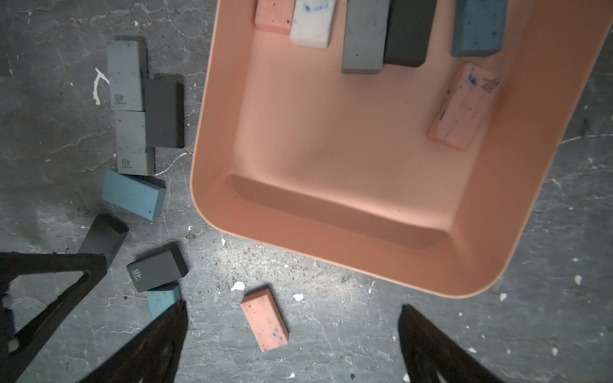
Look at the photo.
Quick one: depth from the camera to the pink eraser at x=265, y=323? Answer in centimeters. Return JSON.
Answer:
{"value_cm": 17.8}
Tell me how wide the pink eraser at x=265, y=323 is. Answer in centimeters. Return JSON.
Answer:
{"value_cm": 2.8}
